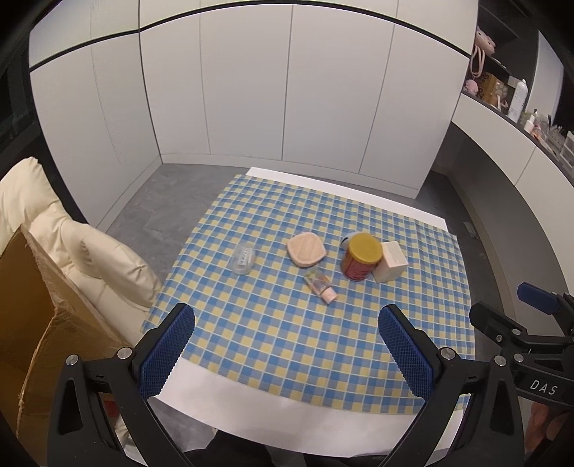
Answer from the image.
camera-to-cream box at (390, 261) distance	322 millimeters
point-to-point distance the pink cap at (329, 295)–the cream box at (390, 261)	113 millimeters
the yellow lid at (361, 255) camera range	315 millimeters
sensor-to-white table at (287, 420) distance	216 millimeters
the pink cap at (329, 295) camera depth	314 millimeters
